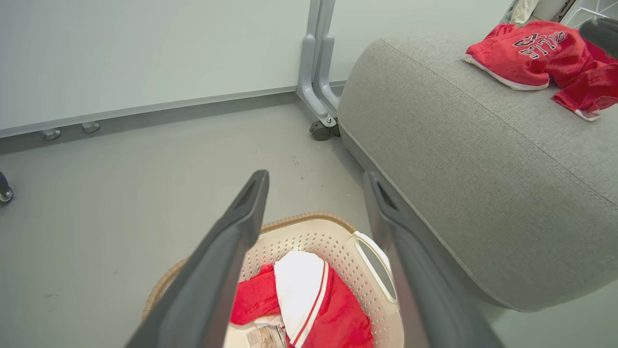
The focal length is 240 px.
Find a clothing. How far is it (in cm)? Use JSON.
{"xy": [526, 54], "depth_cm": 32.3}
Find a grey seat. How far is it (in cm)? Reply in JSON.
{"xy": [496, 163], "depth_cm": 32.5}
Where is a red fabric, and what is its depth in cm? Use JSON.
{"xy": [342, 324], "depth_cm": 34.0}
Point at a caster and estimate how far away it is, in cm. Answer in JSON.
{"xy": [91, 126], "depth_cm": 60.6}
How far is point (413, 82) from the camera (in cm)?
42.1
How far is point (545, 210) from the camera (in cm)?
28.8
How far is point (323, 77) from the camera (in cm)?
77.9
